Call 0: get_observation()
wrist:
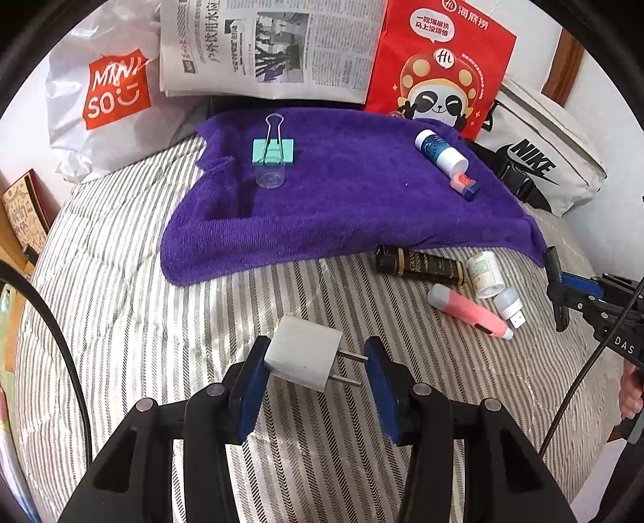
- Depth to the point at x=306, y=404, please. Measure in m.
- about 0.127 meters
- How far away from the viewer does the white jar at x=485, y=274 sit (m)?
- about 0.163 meters
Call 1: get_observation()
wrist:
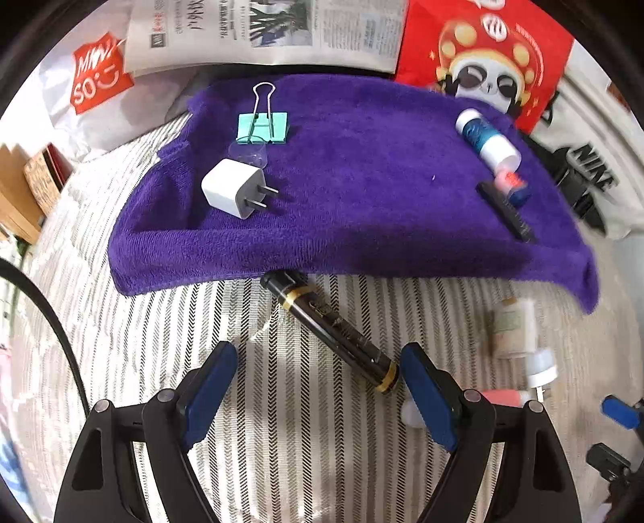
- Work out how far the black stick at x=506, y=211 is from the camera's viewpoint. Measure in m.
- about 0.148 meters
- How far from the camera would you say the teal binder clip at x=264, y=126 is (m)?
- about 0.170 meters
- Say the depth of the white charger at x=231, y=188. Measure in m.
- about 0.123 meters
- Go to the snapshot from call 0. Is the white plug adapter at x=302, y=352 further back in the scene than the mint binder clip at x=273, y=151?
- no
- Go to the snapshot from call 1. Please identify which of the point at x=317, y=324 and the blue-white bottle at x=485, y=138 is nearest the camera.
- the point at x=317, y=324
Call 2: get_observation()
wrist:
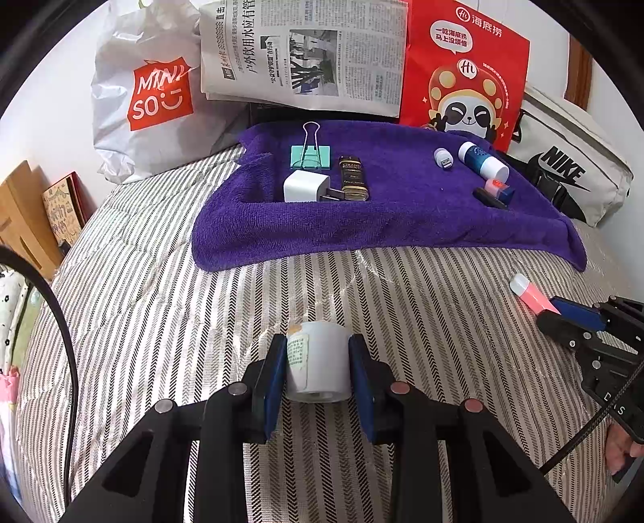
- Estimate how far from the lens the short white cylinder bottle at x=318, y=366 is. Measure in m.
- about 0.095 meters
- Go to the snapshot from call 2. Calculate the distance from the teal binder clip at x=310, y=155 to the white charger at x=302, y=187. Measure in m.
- about 0.087 meters
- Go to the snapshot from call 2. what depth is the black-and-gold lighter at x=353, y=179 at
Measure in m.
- about 0.210 meters
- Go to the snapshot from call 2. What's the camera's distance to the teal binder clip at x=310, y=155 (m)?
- about 0.237 meters
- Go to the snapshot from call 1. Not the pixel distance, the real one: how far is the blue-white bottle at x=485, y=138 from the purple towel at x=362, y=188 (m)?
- about 0.149 meters
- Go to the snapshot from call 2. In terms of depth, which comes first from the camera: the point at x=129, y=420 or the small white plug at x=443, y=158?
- the point at x=129, y=420
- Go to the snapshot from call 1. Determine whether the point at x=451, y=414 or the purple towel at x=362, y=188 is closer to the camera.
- the point at x=451, y=414
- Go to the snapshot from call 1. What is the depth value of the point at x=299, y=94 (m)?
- about 0.194 meters
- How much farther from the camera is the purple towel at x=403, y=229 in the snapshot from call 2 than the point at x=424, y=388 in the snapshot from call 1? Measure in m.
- 0.075 meters
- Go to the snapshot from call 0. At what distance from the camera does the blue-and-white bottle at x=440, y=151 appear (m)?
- about 0.255 meters
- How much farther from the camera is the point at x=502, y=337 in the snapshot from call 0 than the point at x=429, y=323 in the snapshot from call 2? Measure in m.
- 0.025 meters
